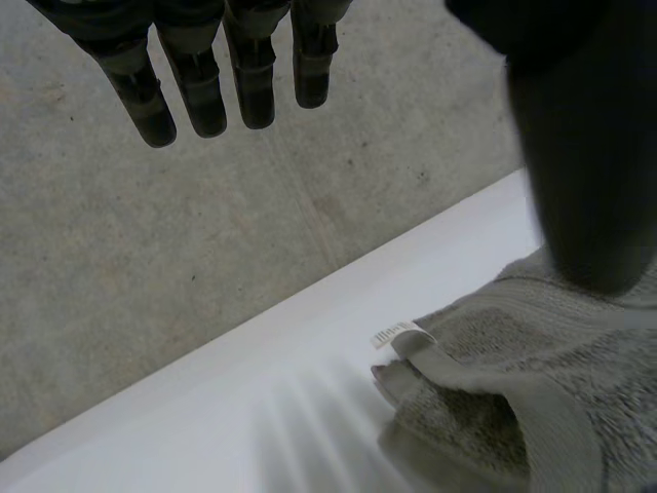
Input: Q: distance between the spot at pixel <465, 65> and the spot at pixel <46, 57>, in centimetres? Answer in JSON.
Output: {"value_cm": 65.7}
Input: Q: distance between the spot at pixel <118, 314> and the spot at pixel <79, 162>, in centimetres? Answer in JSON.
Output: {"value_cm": 22.3}
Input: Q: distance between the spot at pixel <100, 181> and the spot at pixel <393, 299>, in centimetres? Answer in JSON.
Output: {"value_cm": 44.1}
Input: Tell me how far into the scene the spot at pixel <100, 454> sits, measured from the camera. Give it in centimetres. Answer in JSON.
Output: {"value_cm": 40.3}
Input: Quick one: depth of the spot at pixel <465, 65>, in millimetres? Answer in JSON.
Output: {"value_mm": 723}
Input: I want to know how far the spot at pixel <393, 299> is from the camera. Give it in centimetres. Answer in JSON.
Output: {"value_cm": 45.1}
